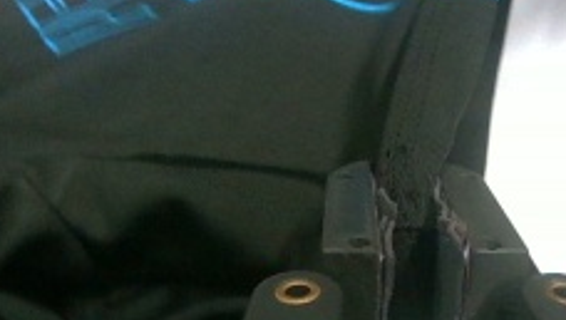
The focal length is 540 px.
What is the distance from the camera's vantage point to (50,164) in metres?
0.182

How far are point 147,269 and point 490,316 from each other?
119mm

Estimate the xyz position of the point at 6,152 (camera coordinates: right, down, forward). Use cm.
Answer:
(-9.0, -0.2, 18.9)

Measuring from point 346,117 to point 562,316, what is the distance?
0.429 ft

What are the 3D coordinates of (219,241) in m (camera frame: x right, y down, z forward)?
(-0.019, 0.025, 0.167)

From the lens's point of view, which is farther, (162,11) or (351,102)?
(162,11)

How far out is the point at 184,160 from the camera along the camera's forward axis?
0.597 ft

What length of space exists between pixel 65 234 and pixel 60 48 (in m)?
0.086

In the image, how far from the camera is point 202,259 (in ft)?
0.549

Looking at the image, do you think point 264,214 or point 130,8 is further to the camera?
point 130,8

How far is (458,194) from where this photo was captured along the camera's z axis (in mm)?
94

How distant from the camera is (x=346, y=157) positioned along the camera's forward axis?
7.02 inches

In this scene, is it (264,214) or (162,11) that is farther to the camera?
(162,11)

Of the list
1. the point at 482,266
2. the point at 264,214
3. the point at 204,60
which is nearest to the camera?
the point at 482,266

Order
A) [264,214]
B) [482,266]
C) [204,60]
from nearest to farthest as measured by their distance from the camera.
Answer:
[482,266] → [264,214] → [204,60]

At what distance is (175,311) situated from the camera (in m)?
0.163

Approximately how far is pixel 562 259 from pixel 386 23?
10.9 cm

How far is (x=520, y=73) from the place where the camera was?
23.0 centimetres

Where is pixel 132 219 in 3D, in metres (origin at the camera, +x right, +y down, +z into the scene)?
(-0.045, 0.018, 0.171)

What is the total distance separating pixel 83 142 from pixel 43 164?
0.014 meters

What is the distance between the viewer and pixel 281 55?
0.207 m

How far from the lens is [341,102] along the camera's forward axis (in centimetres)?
19.1

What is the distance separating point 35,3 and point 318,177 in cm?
14.8
